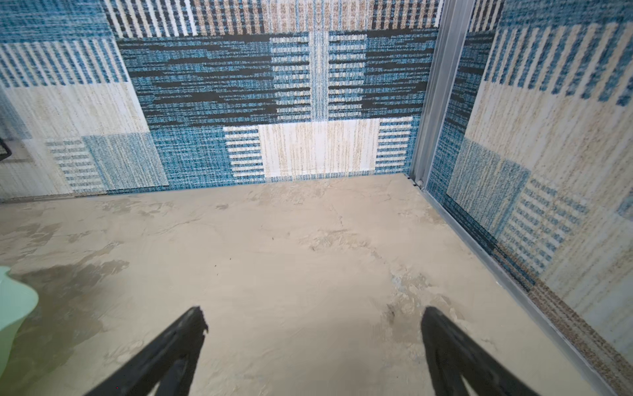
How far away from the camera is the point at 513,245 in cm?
32.1

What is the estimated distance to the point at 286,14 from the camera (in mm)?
374

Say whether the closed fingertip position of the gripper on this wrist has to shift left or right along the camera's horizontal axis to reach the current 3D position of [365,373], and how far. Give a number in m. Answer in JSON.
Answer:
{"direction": "right", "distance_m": 0.048}

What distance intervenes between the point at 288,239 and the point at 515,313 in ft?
0.913

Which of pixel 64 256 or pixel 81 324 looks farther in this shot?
pixel 64 256

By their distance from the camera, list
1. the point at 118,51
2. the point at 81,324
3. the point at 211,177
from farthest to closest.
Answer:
1. the point at 211,177
2. the point at 118,51
3. the point at 81,324

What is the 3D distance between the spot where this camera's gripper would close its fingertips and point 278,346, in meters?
0.153

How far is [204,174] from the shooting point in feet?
1.630

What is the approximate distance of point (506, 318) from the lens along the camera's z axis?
0.765 ft

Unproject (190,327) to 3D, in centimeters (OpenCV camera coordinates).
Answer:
(-4.6, 4.7, 8.4)

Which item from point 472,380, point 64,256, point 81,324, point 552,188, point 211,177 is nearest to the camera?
point 472,380

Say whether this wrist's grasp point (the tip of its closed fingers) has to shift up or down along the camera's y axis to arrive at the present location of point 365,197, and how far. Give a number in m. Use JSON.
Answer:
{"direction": "up", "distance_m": 0.047}

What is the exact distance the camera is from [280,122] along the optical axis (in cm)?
45.6

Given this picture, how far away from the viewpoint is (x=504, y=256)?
0.336 metres

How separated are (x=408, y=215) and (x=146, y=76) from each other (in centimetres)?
51.7

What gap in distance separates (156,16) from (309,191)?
1.217 ft

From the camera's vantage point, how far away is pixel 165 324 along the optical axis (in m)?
0.236

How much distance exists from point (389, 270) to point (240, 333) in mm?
188

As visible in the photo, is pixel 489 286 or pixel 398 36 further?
pixel 398 36

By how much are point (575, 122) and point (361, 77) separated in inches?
11.88

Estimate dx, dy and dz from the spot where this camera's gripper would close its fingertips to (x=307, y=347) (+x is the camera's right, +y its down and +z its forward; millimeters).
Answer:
(-5, 87, 120)

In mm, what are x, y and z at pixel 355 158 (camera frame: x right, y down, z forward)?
(97, -78, 508)

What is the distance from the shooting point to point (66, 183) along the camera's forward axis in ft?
1.550

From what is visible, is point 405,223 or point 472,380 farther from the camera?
point 405,223

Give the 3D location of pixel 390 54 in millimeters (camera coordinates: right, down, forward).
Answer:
(145, -246, 416)

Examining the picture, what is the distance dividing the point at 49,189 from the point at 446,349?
72.8 centimetres

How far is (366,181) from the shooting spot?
472mm
